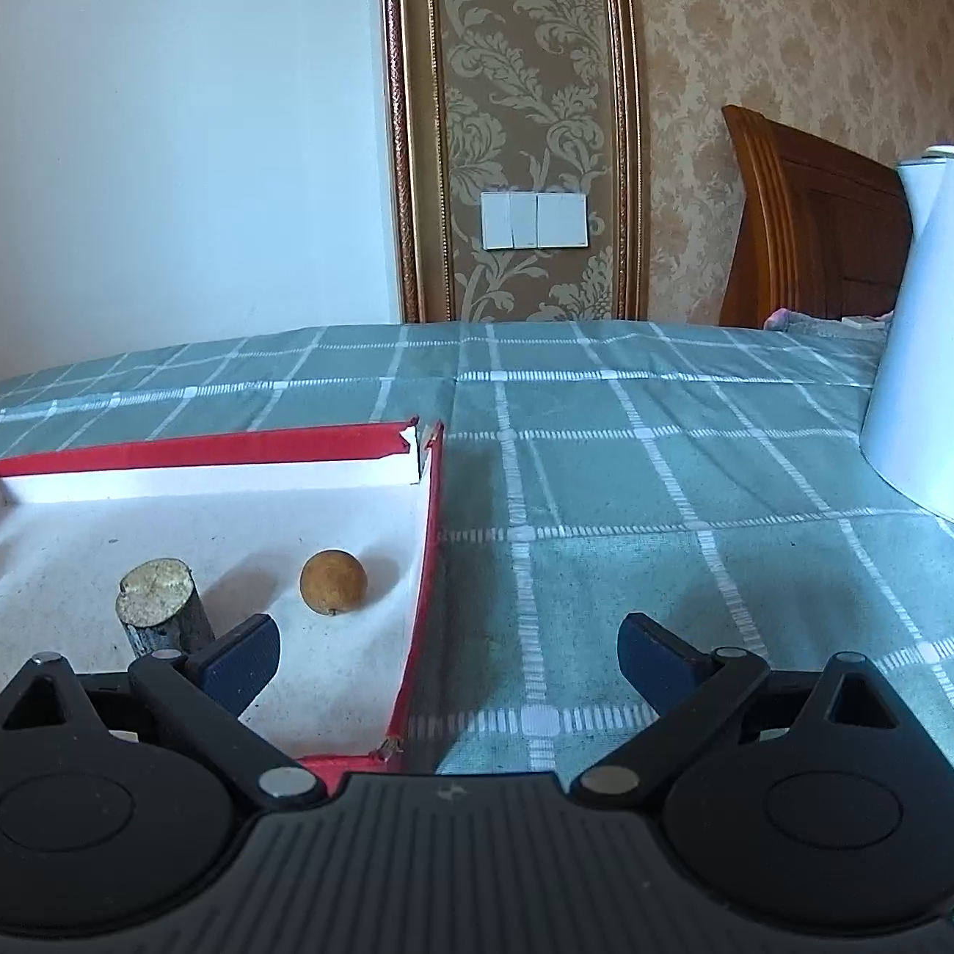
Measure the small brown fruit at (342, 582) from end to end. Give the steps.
Actual size ≈ 2.6 cm
Edge pixels: (300, 582), (367, 582)
Size in the image = 367 - 300 = 67 px
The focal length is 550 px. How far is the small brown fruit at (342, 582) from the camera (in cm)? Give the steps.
Depth = focal length × actual size / size in the image = 550 × 2.6 / 67 = 21.3 cm
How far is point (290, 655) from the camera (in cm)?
19.5
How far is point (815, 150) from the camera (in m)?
0.78
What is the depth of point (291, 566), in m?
0.24
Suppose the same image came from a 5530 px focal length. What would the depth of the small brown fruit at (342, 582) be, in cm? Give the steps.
Depth = focal length × actual size / size in the image = 5530 × 2.6 / 67 = 214.6 cm
